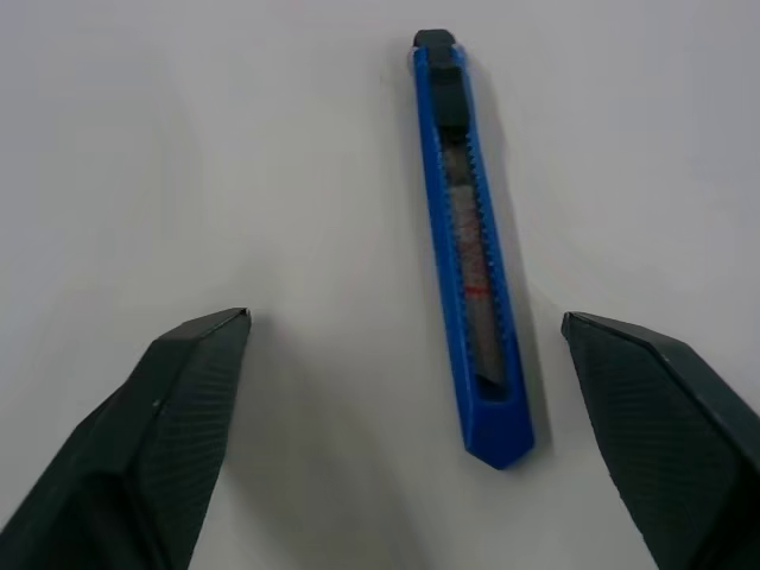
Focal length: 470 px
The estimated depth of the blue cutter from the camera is 10 centimeters.
